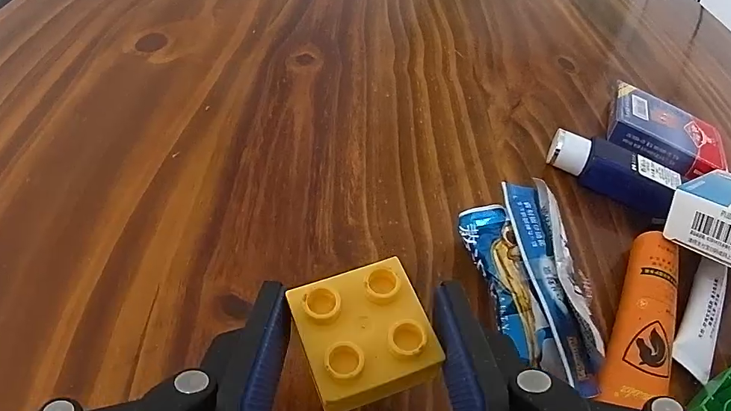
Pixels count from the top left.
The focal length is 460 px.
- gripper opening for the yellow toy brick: 0.030m.
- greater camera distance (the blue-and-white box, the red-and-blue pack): The red-and-blue pack.
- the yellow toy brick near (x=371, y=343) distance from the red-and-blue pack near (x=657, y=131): 0.243m.
